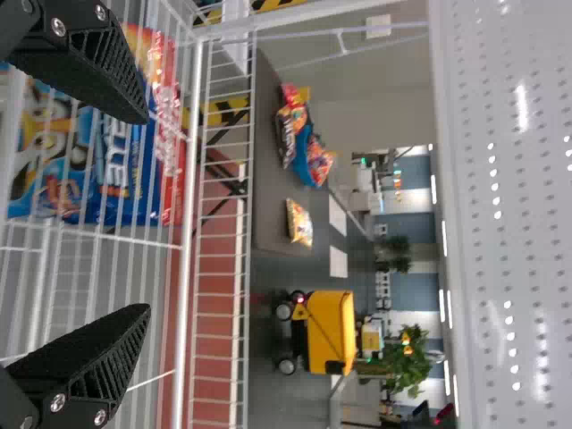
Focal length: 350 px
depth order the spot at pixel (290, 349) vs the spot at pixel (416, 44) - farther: the spot at pixel (290, 349)
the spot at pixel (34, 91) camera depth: 0.4 m
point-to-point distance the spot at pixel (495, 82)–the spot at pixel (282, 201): 1.1 m
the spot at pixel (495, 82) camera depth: 0.4 m
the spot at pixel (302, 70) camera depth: 1.8 m
